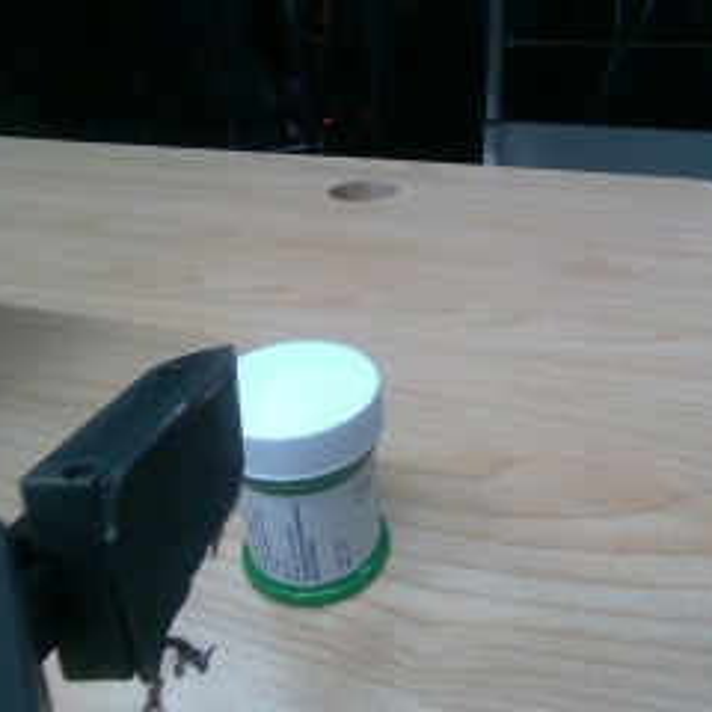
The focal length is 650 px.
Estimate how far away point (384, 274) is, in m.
0.333
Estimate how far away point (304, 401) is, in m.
0.143
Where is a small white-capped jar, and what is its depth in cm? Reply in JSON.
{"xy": [310, 473], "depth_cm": 13.9}
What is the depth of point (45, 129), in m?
1.793
